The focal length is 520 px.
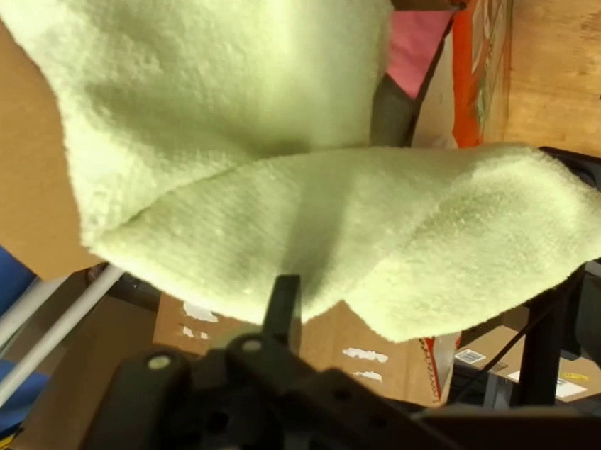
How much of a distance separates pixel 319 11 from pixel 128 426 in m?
0.12

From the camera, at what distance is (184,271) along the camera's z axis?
14.8cm

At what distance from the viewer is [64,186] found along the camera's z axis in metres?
0.42

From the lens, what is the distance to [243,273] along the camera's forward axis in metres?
0.15

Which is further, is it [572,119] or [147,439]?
[572,119]

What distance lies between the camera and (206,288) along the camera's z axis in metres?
0.15

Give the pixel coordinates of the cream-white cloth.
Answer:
(227,199)

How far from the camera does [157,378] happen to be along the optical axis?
104mm

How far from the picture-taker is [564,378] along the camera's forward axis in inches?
46.25

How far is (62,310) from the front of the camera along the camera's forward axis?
1.22 m

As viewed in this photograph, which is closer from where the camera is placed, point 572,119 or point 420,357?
point 420,357

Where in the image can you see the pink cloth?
(416, 47)

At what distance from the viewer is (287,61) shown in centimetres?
15.4

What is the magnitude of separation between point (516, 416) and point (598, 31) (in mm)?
374

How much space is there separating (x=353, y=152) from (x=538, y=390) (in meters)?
0.32

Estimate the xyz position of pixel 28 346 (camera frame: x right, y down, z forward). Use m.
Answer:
(-0.586, 0.263, 1.185)

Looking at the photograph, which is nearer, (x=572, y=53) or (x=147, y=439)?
(x=147, y=439)

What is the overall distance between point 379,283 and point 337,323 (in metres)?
0.26

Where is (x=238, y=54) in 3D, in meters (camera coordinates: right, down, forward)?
(-0.018, -0.049, 0.151)
